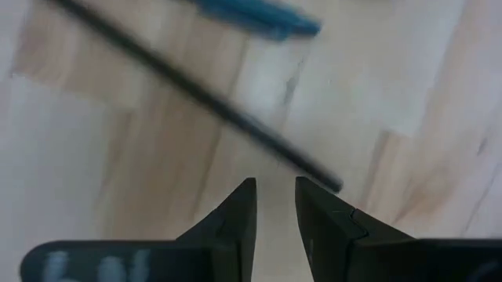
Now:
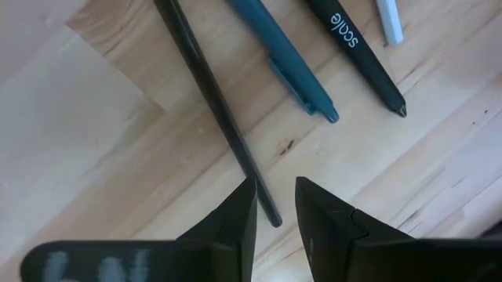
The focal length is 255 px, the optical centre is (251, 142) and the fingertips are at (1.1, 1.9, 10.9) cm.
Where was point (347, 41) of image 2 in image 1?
out of view
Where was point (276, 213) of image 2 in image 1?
[328, 175]
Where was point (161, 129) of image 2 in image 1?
[140, 130]
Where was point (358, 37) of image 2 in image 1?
out of view
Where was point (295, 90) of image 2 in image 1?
[253, 19]
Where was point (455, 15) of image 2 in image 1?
out of view
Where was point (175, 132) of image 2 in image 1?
[156, 127]
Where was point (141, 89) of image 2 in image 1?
[102, 100]
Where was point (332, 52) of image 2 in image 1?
out of view
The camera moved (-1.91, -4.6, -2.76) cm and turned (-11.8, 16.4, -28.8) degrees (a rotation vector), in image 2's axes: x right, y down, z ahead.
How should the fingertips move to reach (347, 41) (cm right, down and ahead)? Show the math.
Match in image 1: out of view, so can't triangulate
Depth ≈ 11.2 cm
Right of the camera = (x − centre x) × depth ÷ focal length = (347 − 251) × 11.2 ÷ 255 = 4.2 cm
Down from the camera = (y − centre y) × depth ÷ focal length = (41 − 142) × 11.2 ÷ 255 = -4.4 cm
From the fingertips = (right, down, depth) − fingertips = (4.2, -4.4, 11.2) − (1.1, 1.9, 10.9) = (3.1, -6.3, 0.3) cm
Would closing now pinch that exact spot? no
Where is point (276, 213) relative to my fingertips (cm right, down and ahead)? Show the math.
Match in image 1: (328, 175)
Lens distortion: small
With the camera's turn undone = (328, 175) rotated by (11.8, -16.4, 28.8) degrees = (244, 138)
Disparity in y = 138 − 213 = -75 px
Pixels from centre = 138 − 142 = -4 px
Depth = (focal length × move down − pixels from centre × move ahead) ÷ disparity = (255 × (-4.6) − (-4) × (-2.76)) ÷ (-75) = (-1173 − 11.04) ÷ (-75) = -1184.04 ÷ (-75) = 15.8 cm
Right of the camera = (x − centre x) × depth ÷ focal length = (276 − 251) × 15.8 ÷ 255 = 1.5 cm
Down from the camera = (y − centre y) × depth ÷ focal length = (213 − 142) × 15.8 ÷ 255 = 4.4 cm
From the fingertips = (right, down, depth) − fingertips = (1.5, 4.4, 15.8) − (1.1, 1.9, 10.9) = (0.4, 2.5, 4.9) cm
Would closing now pinch that exact spot? no
